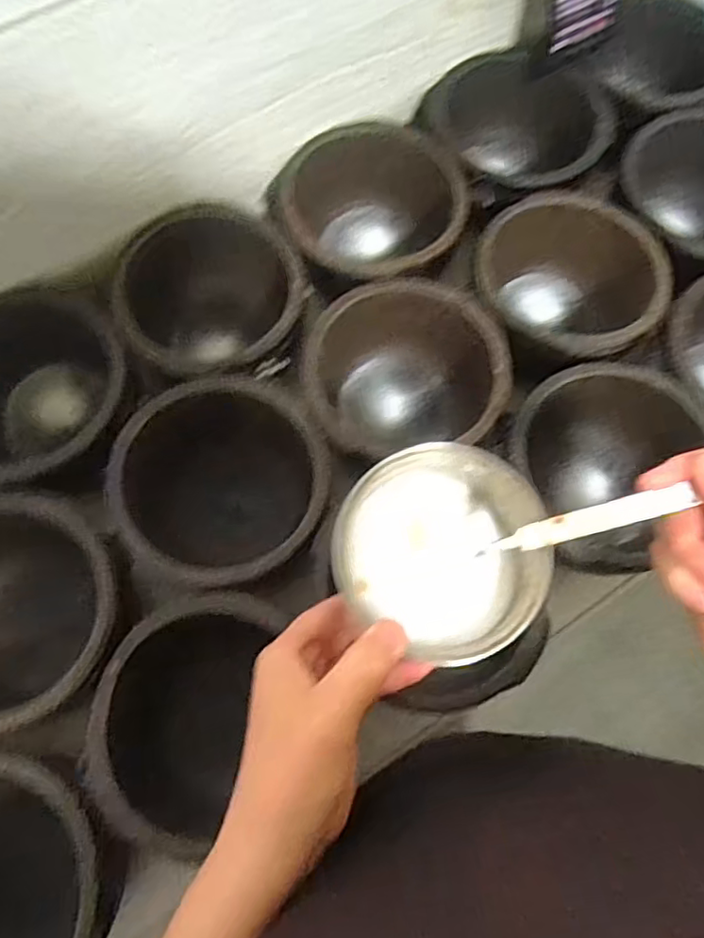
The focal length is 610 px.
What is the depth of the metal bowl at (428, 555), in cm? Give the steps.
Opposite edges: (444, 441), (444, 668)
Physical span ≈ 11.9 cm
Span in pixels = 668 - 441 = 227 px
Distance from the camera = focal length * physical span / span in pixels = 610 * 11.9 / 227 = 32.0 cm
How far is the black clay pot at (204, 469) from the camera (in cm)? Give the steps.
Opposite edges: (104, 482), (331, 482)
Physical span ≈ 16.7 cm
Span in pixels = 331 - 104 = 227 px
Distance from the camera = focal length * physical span / span in pixels = 610 * 16.7 / 227 = 44.9 cm
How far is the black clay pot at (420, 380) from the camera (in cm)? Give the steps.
Opposite edges: (300, 368), (512, 368)
Physical span ≈ 16.3 cm
Span in pixels = 512 - 300 = 212 px
Distance from the camera = focal length * physical span / span in pixels = 610 * 16.3 / 212 = 46.9 cm
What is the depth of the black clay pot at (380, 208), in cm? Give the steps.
Opposite edges: (302, 257), (453, 156)
Physical span ≈ 15.4 cm
Span in pixels = sqrt((453 - 302)^2 + (257 - 156)^2) = 182 px
Distance from the camera = focal length * physical span / span in pixels = 610 * 15.4 / 182 = 51.6 cm
